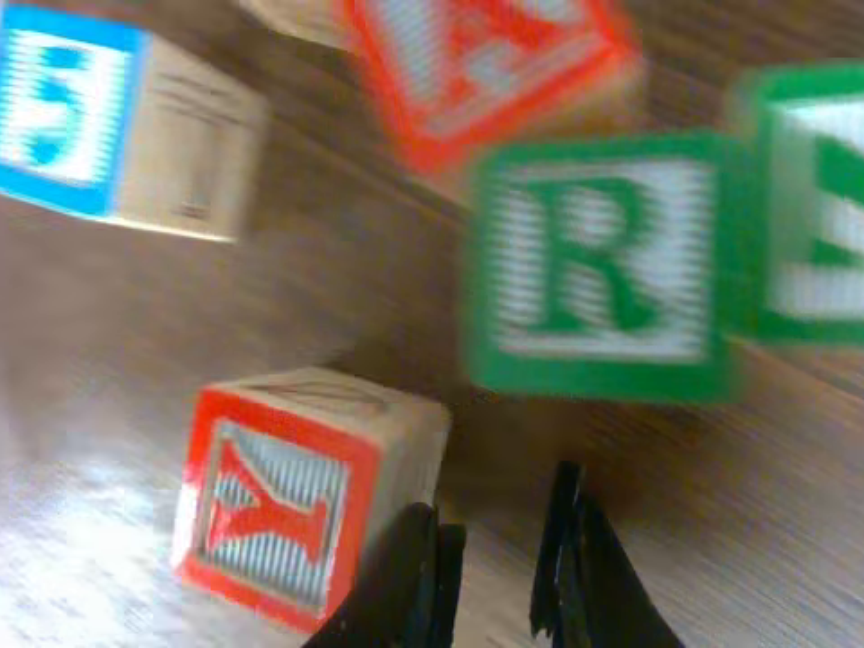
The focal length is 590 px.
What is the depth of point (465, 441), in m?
0.10
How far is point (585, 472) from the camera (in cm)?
9.7
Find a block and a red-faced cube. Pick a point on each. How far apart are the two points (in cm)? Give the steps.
Block: pixel (319, 443), depth: about 7.8 cm
Red-faced cube: pixel (492, 71), depth: about 6.9 cm
Gap across the image: about 5.1 cm
Depth gap = 7.8 - 6.9 = 0.9 cm
Straight-line distance = sqrt(gap across the image^2 + depth gap^2) = sqrt(5.1^2 + 0.9^2) = 5.2 cm
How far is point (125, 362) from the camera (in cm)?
12.7
